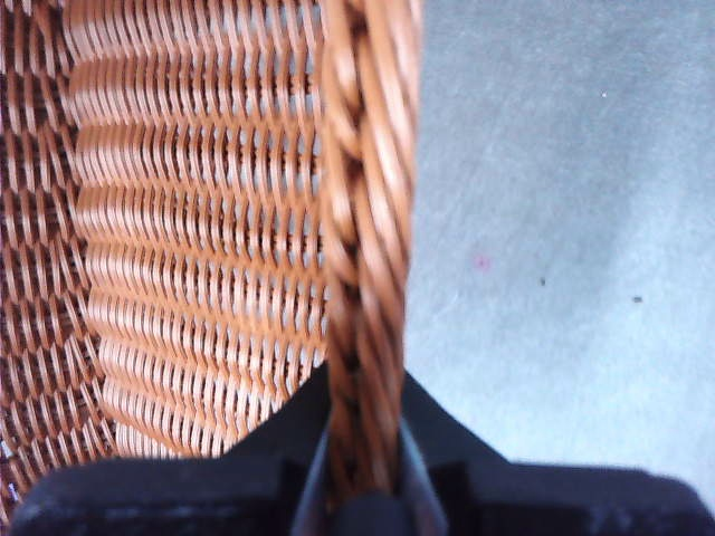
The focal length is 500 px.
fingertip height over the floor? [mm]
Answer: 194 mm
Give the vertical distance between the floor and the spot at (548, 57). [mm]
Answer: 0 mm
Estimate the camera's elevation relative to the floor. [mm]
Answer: 322 mm
